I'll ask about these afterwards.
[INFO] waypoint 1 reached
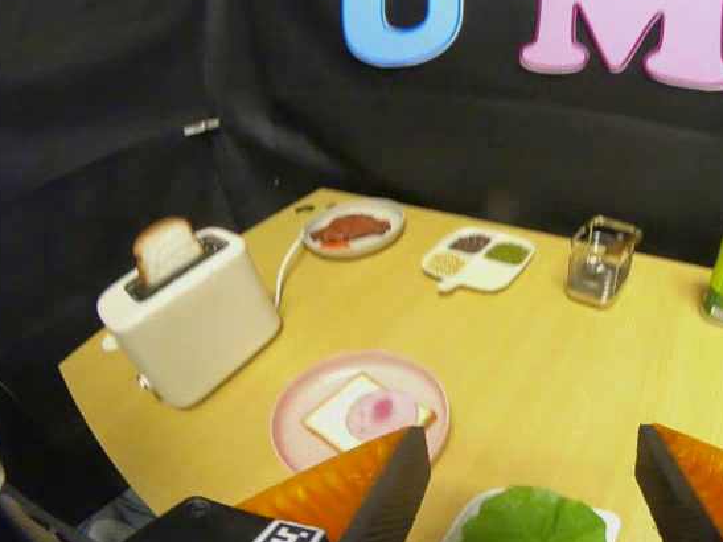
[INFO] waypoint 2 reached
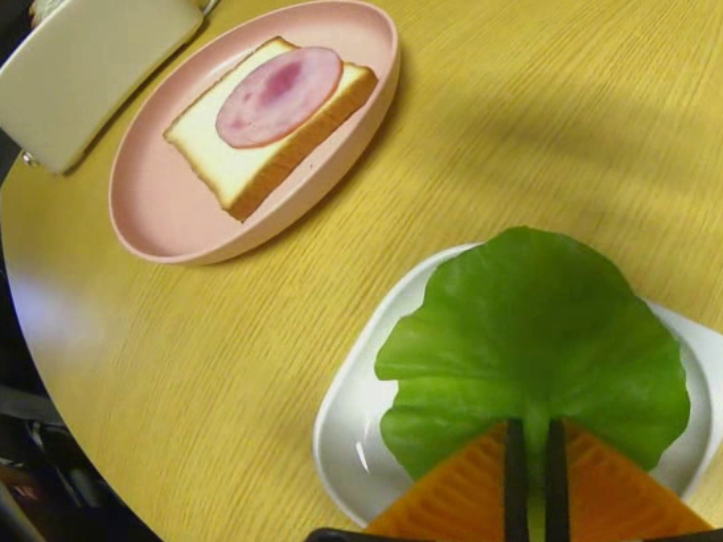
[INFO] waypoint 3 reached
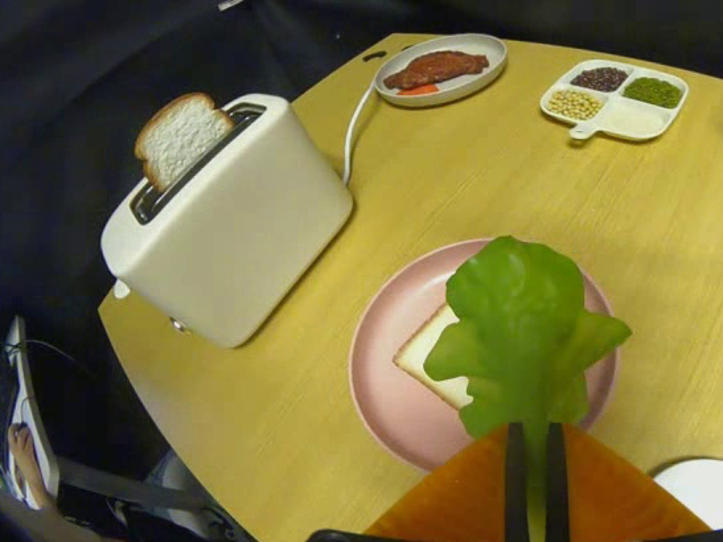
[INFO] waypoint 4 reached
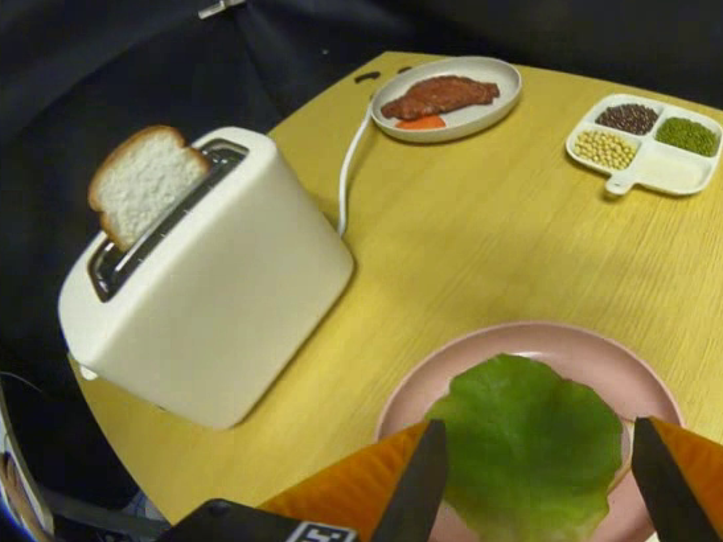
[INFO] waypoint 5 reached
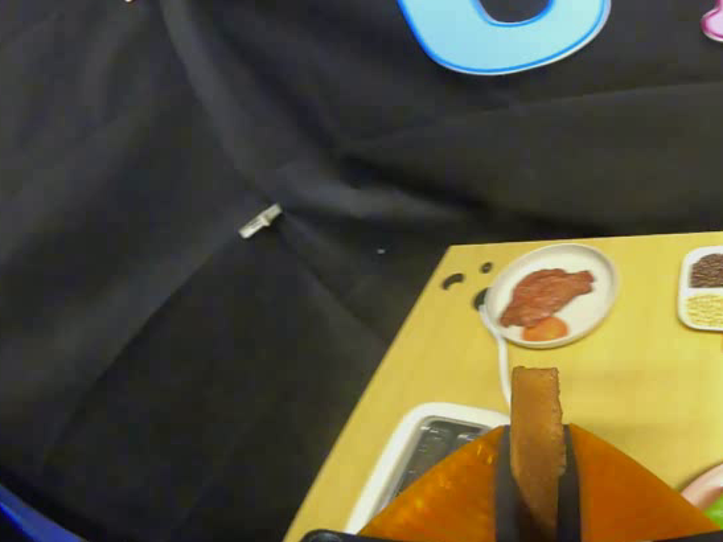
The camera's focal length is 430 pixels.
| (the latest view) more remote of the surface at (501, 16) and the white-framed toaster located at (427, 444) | the surface at (501, 16) |
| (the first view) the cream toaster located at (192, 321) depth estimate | 0.490 metres |
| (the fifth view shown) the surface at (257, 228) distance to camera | 0.885 metres |
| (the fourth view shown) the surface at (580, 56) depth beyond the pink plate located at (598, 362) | 0.237 metres |
